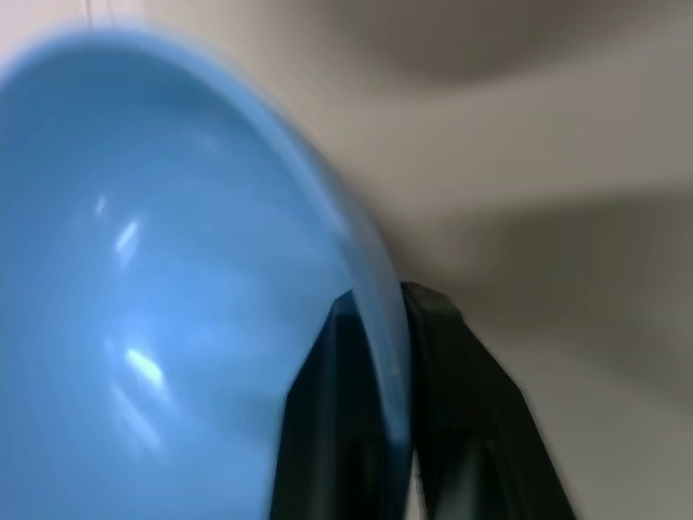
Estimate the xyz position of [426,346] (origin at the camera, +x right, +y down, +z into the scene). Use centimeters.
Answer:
(1.2, 1.3, 6.7)

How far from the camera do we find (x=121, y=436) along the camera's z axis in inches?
5.49

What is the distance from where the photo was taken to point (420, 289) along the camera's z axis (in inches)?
3.11

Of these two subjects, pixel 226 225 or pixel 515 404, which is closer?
pixel 515 404

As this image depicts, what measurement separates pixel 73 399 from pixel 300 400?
0.387 feet

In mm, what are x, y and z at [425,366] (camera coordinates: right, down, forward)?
(12, 16, 65)

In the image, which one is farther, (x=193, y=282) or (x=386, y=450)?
(x=193, y=282)

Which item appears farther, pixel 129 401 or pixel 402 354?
pixel 129 401

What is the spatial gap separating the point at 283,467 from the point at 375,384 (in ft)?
0.06

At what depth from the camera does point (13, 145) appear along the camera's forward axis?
0.347 feet

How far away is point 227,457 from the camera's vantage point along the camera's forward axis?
0.13 meters

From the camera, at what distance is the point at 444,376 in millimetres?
63

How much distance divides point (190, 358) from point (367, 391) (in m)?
0.09

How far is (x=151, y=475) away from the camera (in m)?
0.14

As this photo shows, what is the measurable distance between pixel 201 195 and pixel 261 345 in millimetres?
46

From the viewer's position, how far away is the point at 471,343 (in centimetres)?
6.8

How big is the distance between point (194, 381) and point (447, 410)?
0.10m

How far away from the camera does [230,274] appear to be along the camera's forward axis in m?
0.13

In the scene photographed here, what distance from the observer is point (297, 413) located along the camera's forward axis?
0.06 metres

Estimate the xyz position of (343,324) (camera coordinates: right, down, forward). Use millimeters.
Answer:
(0, 10, 68)
